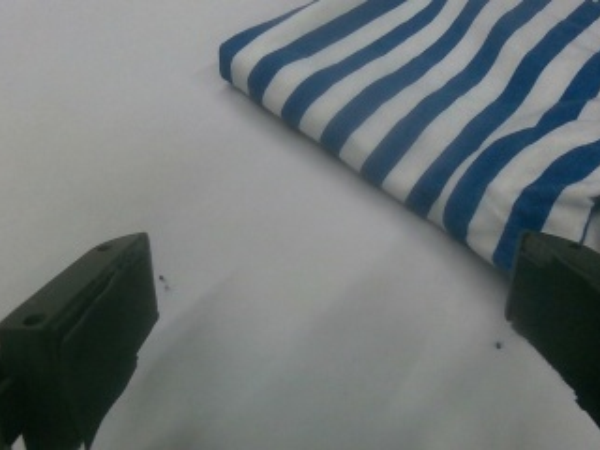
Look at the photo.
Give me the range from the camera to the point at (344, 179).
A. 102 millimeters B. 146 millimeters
B

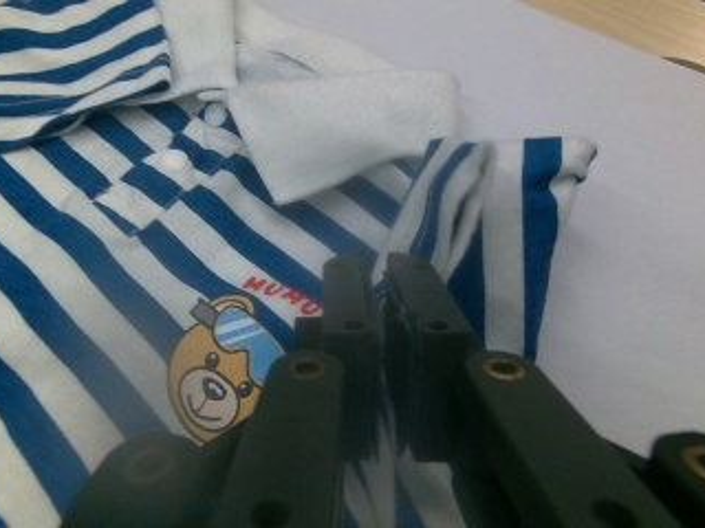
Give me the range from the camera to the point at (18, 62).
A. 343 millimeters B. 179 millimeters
B

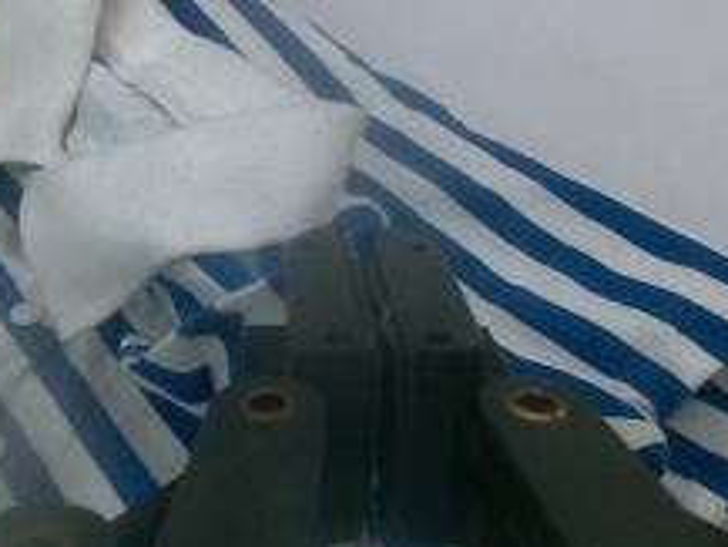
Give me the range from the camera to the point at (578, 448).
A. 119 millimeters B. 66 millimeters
B

